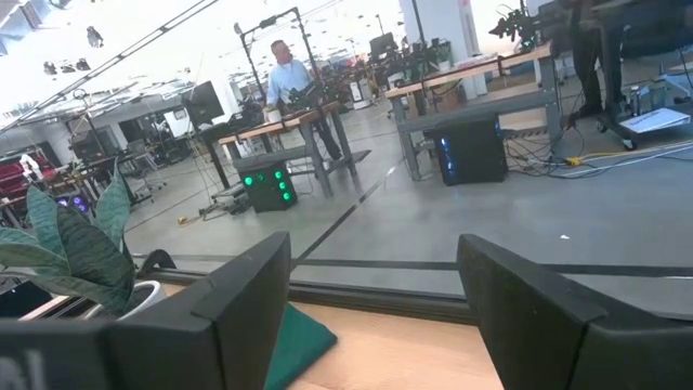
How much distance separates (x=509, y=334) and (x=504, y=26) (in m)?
3.109

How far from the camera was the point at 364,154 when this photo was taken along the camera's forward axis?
3.830m

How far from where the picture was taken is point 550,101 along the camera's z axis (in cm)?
258.0

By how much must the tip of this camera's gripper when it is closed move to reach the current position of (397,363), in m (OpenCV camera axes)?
(0.035, 0.130, 0.193)

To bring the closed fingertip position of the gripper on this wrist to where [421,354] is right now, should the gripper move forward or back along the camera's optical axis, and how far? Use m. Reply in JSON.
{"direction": "forward", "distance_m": 0.193}

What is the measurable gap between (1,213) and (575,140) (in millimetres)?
5251

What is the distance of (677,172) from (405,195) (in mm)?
1681

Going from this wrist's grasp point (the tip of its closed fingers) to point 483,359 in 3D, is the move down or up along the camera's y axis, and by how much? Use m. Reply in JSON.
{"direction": "down", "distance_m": 0.116}

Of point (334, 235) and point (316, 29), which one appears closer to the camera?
point (334, 235)

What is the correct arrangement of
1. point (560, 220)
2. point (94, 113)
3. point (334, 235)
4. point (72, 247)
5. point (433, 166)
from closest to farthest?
point (72, 247) < point (560, 220) < point (334, 235) < point (433, 166) < point (94, 113)

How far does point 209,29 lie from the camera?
3.491 meters

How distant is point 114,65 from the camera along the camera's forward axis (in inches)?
142.83

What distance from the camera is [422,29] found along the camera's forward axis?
320.1cm

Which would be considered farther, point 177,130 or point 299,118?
point 177,130

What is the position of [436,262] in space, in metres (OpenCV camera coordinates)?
(0.506, 0.384, 1.922)

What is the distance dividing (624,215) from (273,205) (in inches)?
104.87

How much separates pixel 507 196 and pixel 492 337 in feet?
8.256

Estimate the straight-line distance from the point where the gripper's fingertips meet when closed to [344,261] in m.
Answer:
2.151

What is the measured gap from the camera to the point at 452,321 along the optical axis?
33.1 centimetres

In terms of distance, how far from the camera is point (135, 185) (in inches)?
154.06

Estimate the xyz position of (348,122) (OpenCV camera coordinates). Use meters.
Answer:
(0.032, -0.762, 3.810)

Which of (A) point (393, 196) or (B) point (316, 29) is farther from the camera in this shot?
(B) point (316, 29)

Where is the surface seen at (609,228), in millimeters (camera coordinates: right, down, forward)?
(1341, 178, 1752)

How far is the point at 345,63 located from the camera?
3575 millimetres

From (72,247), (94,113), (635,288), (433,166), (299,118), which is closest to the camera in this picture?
(72,247)

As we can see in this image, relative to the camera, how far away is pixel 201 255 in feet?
9.574

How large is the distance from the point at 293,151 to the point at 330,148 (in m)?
0.398
